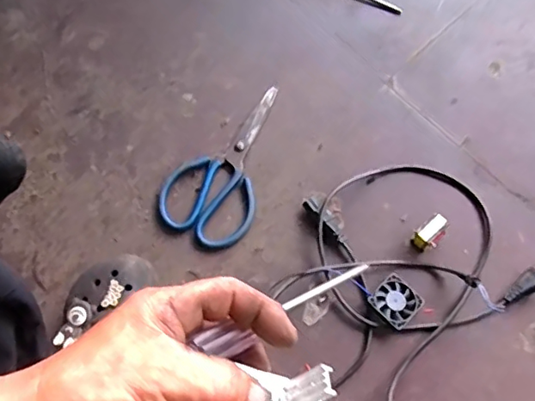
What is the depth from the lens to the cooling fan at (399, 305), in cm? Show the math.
Edges: (378, 286), (412, 318)
True span across the line of sight ~ 5.5 cm
Span in the image = sqrt((412 - 378)**2 + (318 - 286)**2) = 47 px
Focal length ~ 550 px
Depth = focal length * true span / span in the image = 550 * 5.5 / 47 = 64.4 cm
